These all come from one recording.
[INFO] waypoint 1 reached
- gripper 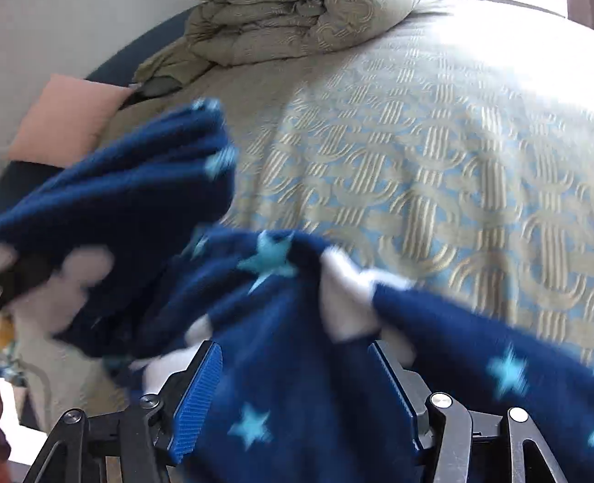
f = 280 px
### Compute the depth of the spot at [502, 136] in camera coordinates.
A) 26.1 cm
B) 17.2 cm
A) 26.1 cm

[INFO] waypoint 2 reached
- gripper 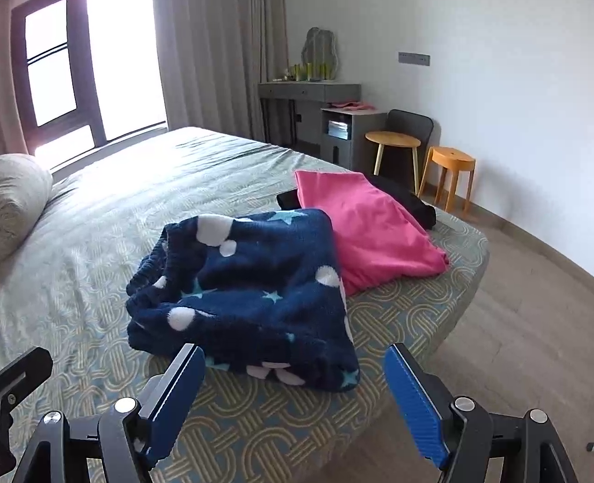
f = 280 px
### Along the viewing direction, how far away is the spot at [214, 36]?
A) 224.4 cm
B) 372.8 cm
A) 224.4 cm

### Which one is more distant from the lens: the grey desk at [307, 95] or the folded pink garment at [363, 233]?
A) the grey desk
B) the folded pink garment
A) the grey desk

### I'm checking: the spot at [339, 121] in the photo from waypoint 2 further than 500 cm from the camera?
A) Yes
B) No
B) No

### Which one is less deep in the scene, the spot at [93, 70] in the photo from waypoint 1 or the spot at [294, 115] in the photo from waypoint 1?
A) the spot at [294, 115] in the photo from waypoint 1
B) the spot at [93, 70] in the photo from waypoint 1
A) the spot at [294, 115] in the photo from waypoint 1

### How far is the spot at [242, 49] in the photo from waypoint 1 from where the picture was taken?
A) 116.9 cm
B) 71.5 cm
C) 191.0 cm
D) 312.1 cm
B) 71.5 cm

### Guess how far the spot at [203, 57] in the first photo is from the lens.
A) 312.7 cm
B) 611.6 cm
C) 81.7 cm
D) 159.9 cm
C) 81.7 cm

